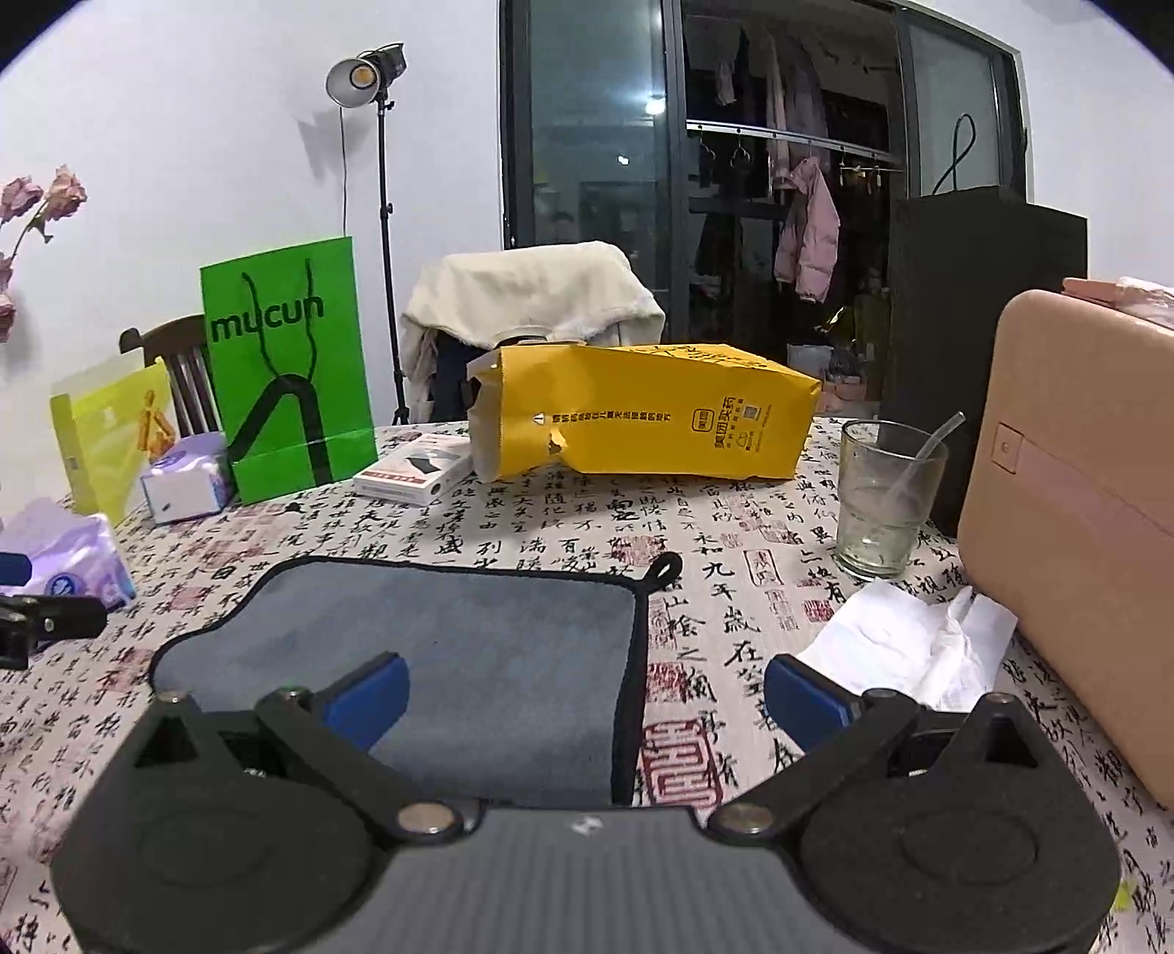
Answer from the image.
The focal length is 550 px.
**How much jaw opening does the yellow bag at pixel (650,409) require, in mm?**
112 millimeters

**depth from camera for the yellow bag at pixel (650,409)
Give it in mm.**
457 millimeters

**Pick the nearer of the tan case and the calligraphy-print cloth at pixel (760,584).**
The tan case

